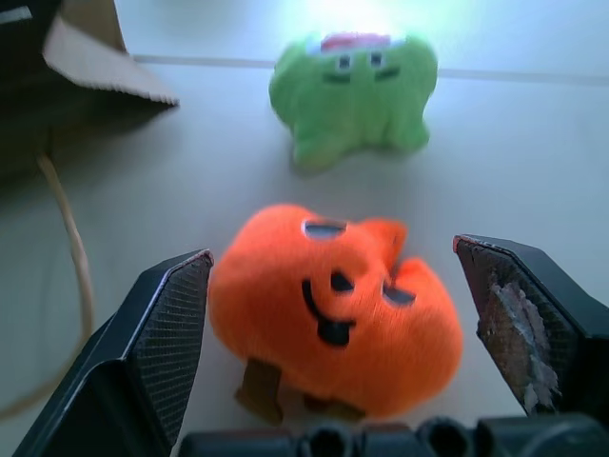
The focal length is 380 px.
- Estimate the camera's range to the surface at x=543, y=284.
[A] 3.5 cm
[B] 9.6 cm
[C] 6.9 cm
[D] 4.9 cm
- C
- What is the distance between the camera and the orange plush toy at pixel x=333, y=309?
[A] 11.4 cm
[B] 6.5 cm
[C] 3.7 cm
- A
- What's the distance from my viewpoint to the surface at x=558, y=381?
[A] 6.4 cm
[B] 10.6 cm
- A
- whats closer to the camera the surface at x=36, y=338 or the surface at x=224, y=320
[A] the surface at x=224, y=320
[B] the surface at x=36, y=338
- A
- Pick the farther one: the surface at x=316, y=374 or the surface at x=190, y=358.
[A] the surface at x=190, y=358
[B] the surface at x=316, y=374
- B
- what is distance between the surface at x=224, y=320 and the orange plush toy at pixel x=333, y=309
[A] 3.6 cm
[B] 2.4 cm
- A
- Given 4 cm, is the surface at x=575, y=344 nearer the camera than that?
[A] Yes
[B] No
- B
